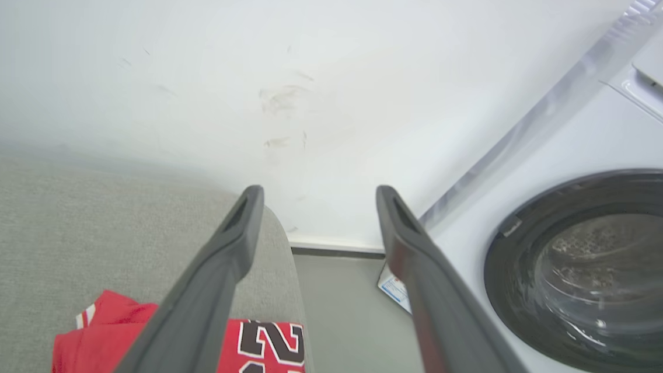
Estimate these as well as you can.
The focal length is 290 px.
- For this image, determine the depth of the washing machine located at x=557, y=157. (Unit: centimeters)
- ~50.2 centimeters.
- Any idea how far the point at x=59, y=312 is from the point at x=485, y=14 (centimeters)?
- ~66.1 centimeters.
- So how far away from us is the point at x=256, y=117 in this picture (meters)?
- ~0.483 meters.
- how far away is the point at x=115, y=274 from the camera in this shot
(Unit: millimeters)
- ~272 millimeters.
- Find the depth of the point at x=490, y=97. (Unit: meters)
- ~0.566 meters.
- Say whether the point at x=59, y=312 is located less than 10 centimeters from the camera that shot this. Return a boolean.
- False
